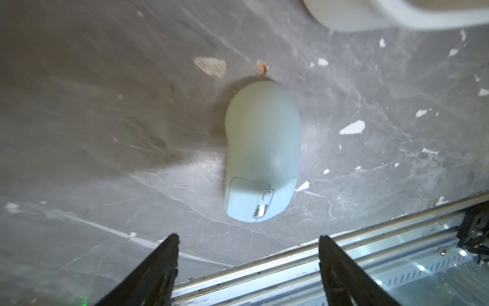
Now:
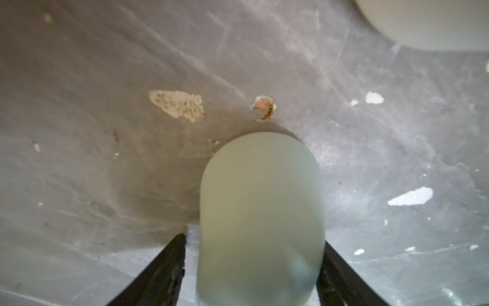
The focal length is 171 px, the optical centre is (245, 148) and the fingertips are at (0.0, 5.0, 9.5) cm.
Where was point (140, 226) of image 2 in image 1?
[182, 156]
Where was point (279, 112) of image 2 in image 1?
[270, 71]
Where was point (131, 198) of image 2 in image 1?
[177, 133]
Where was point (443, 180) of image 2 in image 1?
[369, 115]
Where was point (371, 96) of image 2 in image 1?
[321, 60]
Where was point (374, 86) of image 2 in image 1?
[322, 54]
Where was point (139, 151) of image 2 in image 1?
[185, 98]
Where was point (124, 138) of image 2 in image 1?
[177, 89]
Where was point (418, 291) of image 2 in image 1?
[368, 203]
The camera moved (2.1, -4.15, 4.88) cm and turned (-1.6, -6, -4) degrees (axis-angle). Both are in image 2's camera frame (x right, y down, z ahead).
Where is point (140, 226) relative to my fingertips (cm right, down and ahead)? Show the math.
Match in image 1: (182, 156)
Lens distortion: small
Corrected for the turn = (182, 156) rotated by (1.6, 6, 4) degrees = (201, 147)
Parallax in y = 147 - 226 = -79 px
Pixels from centre = 147 - 148 = -1 px
Depth = (focal length * move down - pixels from centre * move ahead) / parallax = (171 * (-4.15) - (-1) * 4.88) / (-79) = (-709.65 - (-4.88)) / (-79) = -704.77 / (-79) = 8.9 cm
Right of the camera ≈ -5.5 cm
Down from the camera ≈ 3.8 cm
Offset = (right, down, depth) - fingertips = (-5.5, 3.8, 8.9) - (0.0, 5.0, 9.5) = (-5.5, -1.2, -0.6) cm
Between the fingers? no
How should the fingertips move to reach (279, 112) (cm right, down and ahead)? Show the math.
Match in image 1: (270, 71)
Lens distortion: small, but non-square pixels can throw off triangulation
Depth ≈ 7.7 cm
Right of the camera = (x - centre x) * depth / focal length = (279 - 245) * 7.7 / 171 = 1.5 cm
Down from the camera = (y - centre y) * depth / focal length = (112 - 148) * 7.7 / 171 = -1.6 cm
Offset = (right, down, depth) - fingertips = (1.5, -1.6, 7.7) - (0.0, 5.0, 9.5) = (1.5, -6.6, -1.8) cm
Between the fingers? no
